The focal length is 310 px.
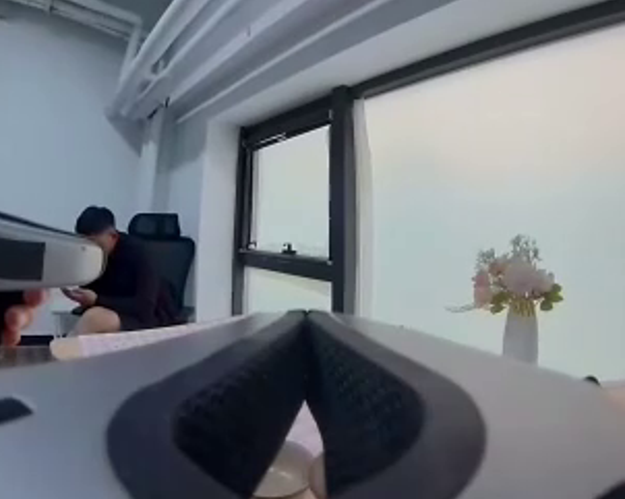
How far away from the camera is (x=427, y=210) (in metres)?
1.24

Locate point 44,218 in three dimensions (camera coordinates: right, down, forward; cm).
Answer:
(-212.1, -11.5, 206.2)

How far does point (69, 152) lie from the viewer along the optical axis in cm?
211.8

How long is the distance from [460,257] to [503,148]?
1.444 ft

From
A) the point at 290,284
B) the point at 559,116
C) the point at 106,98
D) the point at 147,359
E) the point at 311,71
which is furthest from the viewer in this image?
the point at 106,98

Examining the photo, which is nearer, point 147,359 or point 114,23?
point 147,359

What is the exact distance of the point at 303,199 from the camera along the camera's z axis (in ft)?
5.80

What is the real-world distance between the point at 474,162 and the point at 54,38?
3.27 m

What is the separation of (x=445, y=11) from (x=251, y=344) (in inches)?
44.35

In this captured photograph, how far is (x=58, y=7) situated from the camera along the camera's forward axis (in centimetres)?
158.1

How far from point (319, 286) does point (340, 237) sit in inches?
13.19

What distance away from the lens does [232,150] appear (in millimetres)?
2052

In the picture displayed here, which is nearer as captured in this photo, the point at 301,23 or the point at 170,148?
the point at 301,23

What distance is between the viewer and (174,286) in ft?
6.19

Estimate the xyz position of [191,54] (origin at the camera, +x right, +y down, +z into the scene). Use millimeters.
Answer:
(-685, -1035, 1421)

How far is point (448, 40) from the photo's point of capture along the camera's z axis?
94.1 centimetres

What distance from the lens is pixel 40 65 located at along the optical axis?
178.7 cm
